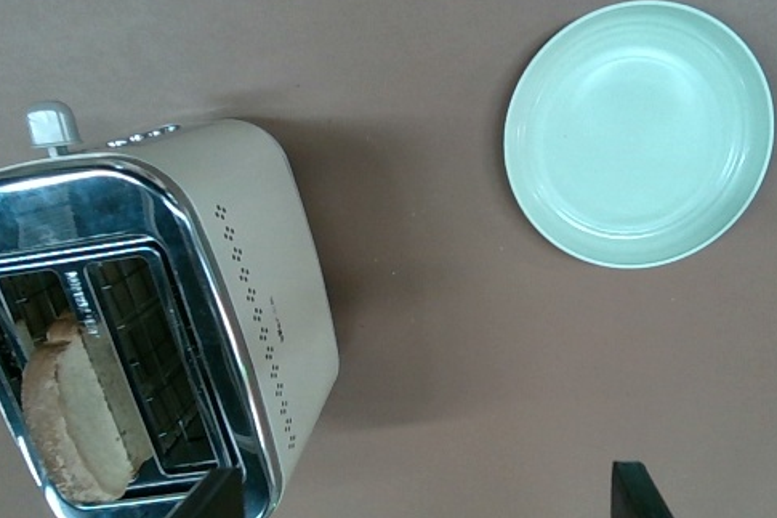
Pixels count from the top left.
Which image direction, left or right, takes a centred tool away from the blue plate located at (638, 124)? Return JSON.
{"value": "left"}
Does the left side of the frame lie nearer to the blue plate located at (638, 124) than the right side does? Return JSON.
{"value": "no"}
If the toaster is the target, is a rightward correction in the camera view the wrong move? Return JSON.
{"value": "yes"}
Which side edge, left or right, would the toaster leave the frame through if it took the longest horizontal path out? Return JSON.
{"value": "right"}
